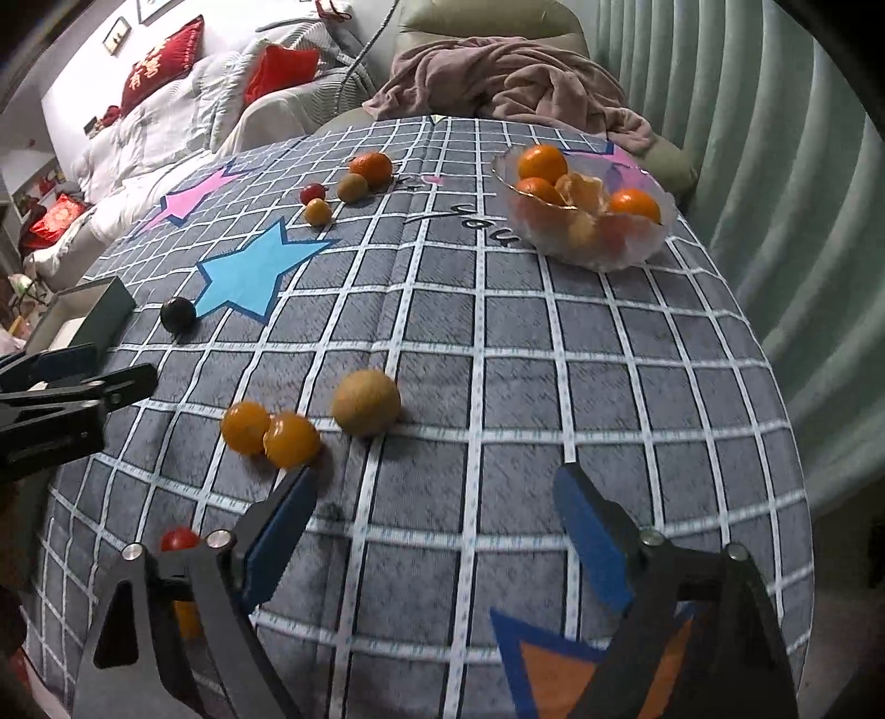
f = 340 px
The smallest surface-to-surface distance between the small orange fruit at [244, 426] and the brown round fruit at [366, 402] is 3 centimetres.
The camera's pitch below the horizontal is 53°.
